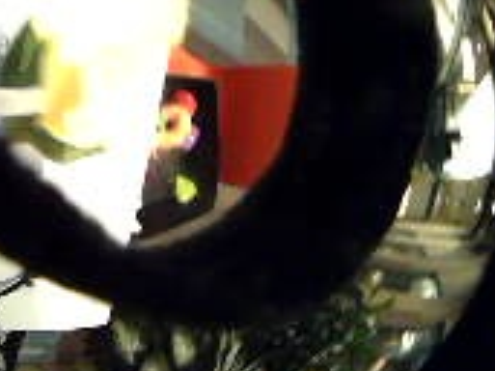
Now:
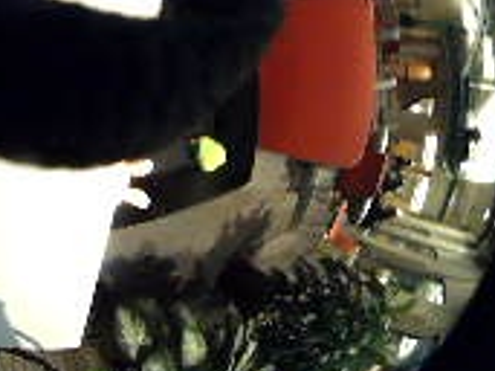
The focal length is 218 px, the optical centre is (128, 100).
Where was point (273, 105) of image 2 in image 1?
[231, 151]
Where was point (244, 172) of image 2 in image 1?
[210, 201]
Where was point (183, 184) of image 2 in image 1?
[164, 213]
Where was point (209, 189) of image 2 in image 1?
[185, 216]
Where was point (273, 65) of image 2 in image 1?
[231, 120]
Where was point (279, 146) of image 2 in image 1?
[238, 179]
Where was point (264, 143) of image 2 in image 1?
[225, 178]
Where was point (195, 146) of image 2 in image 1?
[171, 184]
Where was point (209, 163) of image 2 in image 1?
[183, 196]
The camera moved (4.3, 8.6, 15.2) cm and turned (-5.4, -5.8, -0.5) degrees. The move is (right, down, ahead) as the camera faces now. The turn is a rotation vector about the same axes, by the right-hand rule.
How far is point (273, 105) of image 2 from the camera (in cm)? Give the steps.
Same point in image 1: (231, 151)
Lens distortion: too large to triangulate
Depth by eye ≈ 42.3 cm
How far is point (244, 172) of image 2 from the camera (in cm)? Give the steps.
Same point in image 1: (210, 201)
Lens distortion: too large to triangulate
Depth by eye ≈ 41.6 cm
